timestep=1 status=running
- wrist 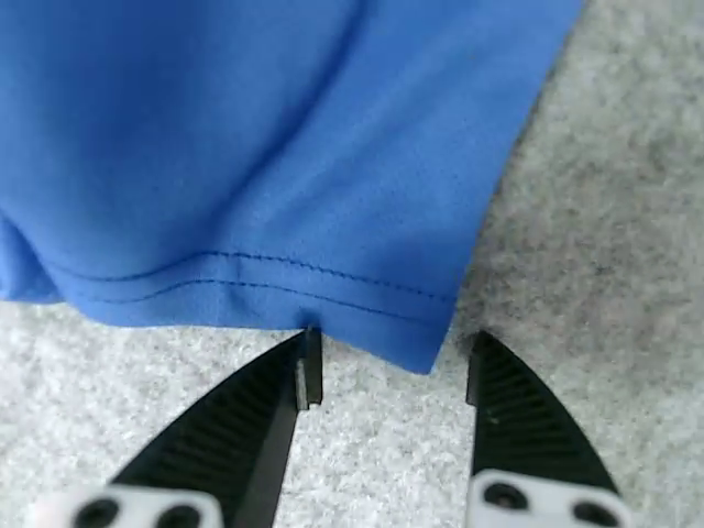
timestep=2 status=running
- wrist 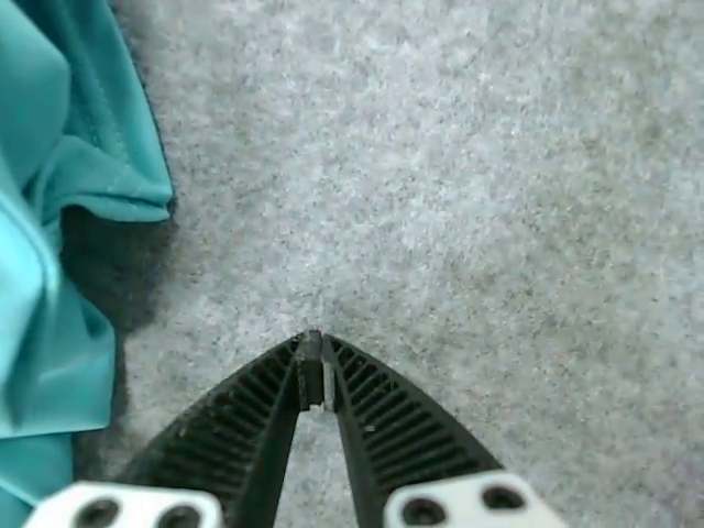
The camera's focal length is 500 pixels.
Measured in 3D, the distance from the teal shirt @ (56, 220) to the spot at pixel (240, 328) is 5 centimetres.
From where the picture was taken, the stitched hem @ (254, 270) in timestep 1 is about 11 centimetres away.
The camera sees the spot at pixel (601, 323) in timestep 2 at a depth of 14 centimetres.
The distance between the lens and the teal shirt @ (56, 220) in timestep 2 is 11 centimetres.
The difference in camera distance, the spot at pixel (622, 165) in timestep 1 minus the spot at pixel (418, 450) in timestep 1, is -3 centimetres.
